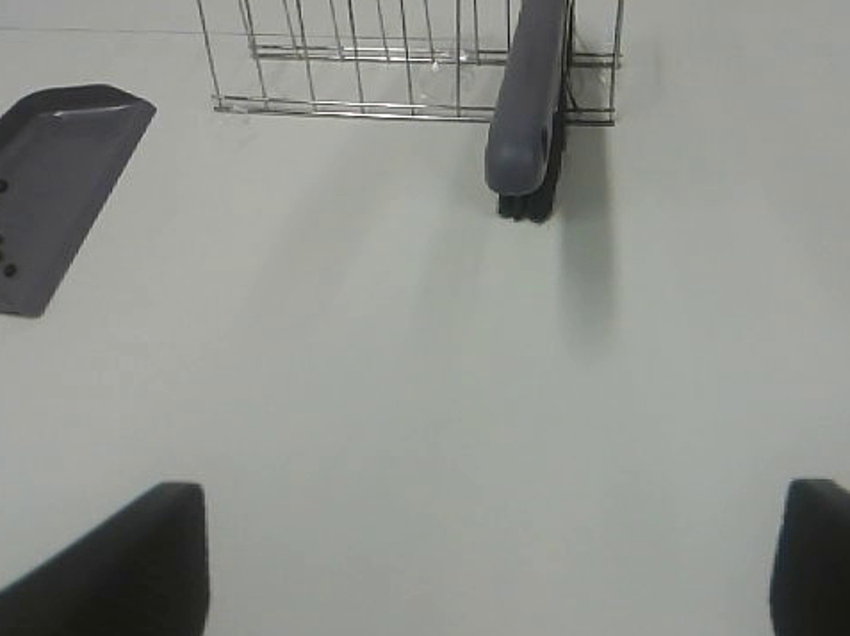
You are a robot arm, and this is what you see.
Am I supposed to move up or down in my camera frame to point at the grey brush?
up
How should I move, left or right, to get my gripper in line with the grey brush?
right
